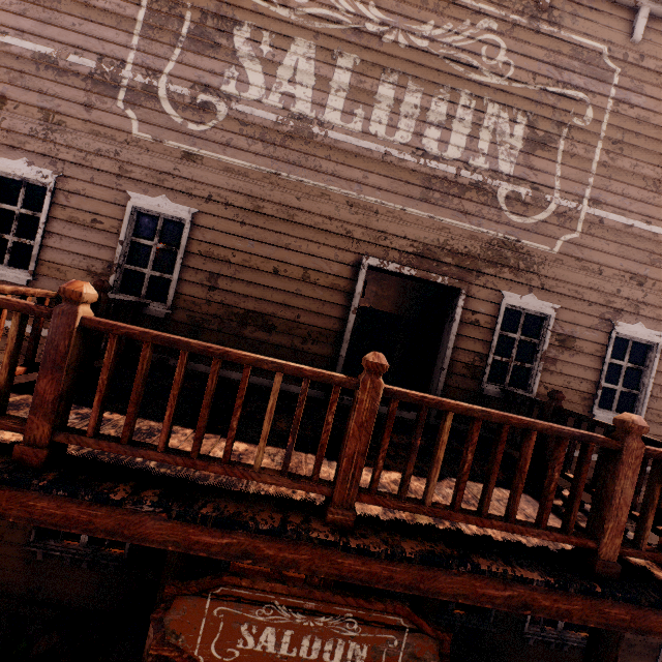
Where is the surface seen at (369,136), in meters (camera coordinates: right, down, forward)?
(0.61, -3.08, 5.22)

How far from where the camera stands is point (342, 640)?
202 centimetres

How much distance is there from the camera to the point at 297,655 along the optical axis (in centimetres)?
200

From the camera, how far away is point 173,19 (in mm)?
4949

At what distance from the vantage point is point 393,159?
17.2ft

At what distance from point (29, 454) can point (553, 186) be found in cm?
719

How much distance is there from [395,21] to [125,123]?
4449mm

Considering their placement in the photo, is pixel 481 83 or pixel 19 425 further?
pixel 481 83

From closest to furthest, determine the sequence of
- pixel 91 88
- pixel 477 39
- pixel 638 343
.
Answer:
pixel 91 88, pixel 477 39, pixel 638 343

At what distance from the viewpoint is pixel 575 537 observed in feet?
7.48

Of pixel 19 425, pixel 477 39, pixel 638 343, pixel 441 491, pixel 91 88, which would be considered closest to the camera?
pixel 19 425

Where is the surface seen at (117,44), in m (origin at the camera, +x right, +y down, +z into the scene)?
(-3.16, -4.24, 4.90)

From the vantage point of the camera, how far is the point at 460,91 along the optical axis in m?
5.31

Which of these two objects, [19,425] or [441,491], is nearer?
[19,425]

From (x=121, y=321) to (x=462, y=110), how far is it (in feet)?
19.8

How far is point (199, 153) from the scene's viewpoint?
16.5ft

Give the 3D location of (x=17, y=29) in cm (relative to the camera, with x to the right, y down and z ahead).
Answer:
(-453, -436, 478)

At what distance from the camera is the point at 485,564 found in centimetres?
207

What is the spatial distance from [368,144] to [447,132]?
4.28 feet

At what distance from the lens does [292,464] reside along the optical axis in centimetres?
282

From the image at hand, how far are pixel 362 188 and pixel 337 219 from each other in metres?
0.63

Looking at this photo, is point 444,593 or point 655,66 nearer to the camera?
point 444,593

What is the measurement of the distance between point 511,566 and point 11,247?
278 inches
